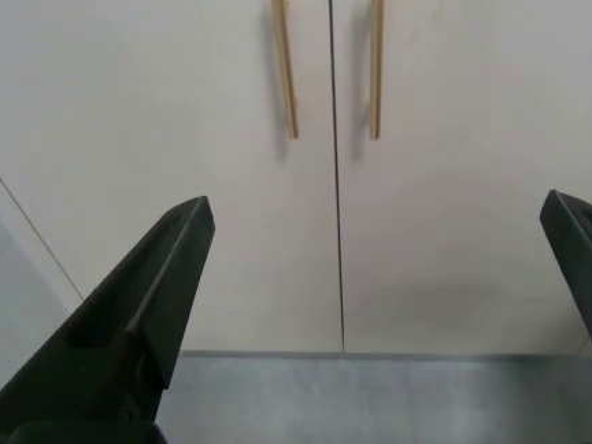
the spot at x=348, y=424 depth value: 27.4 in.
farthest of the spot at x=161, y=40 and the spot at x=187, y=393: The spot at x=187, y=393.
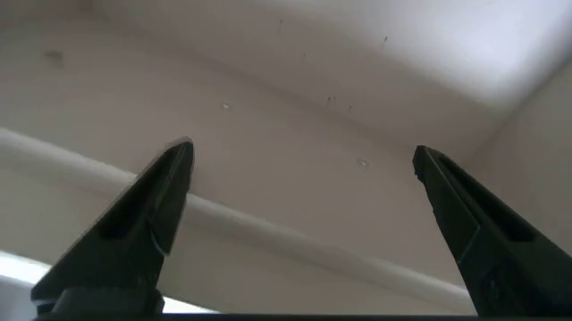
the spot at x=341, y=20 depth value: 7.5 in.
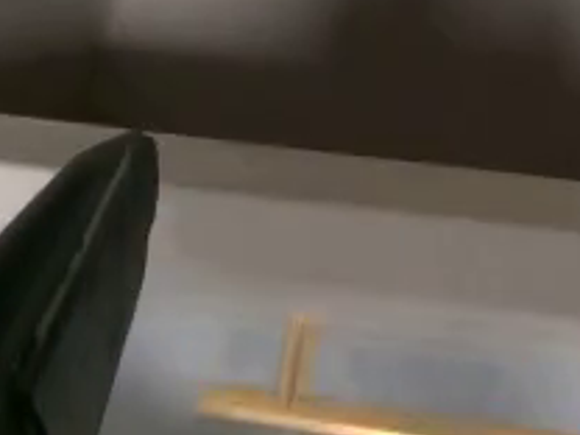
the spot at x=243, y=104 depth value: 14.6 in.
